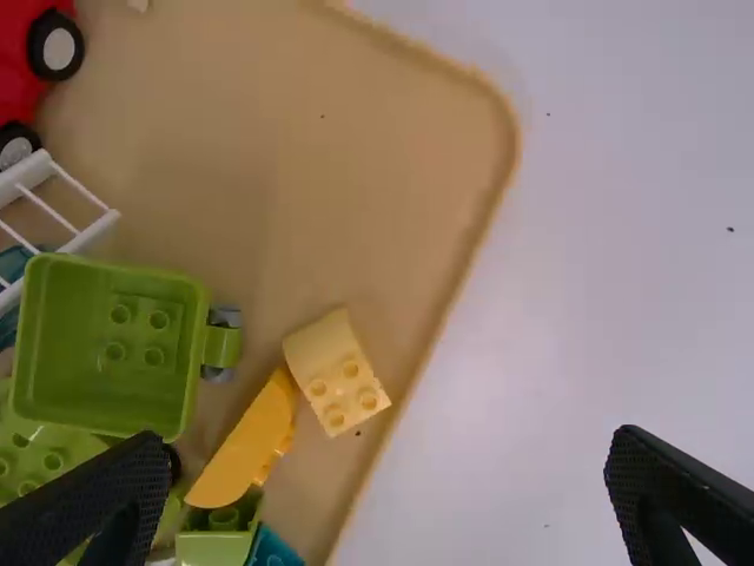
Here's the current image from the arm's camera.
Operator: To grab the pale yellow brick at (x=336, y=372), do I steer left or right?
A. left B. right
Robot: A
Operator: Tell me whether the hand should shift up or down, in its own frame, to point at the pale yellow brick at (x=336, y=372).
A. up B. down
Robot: B
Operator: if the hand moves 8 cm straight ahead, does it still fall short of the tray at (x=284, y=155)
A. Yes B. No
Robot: A
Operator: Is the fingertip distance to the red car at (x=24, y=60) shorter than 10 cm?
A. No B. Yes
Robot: A
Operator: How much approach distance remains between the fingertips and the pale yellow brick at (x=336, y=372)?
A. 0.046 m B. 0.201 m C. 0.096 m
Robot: C
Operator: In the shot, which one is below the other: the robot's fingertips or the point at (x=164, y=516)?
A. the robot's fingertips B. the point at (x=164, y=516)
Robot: B
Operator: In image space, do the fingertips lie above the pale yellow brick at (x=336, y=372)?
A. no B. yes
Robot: A
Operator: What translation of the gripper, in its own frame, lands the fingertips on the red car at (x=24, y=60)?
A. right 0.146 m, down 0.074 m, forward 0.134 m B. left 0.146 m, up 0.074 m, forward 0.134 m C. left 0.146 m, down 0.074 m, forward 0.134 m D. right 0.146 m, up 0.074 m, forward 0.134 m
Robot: B
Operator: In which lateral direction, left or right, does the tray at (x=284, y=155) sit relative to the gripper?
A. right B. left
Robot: B
